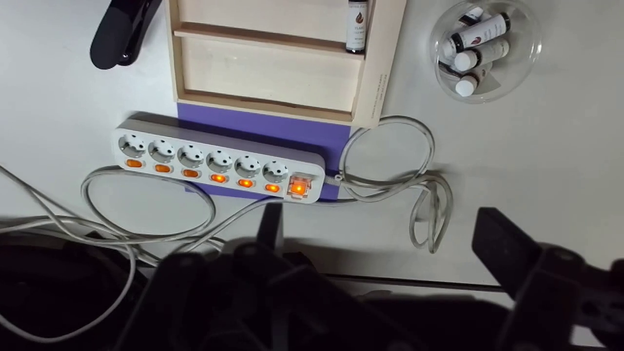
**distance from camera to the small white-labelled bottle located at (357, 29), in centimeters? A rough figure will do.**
Roughly 44 cm.

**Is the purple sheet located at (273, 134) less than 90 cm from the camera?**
Yep.

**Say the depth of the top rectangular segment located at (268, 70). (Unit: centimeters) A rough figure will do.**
It's about 49 cm away.

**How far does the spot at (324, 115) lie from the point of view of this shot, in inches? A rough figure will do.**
Close to 20 in.

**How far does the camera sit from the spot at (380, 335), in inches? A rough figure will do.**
I'd say 3 in.

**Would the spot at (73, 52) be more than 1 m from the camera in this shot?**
Nope.

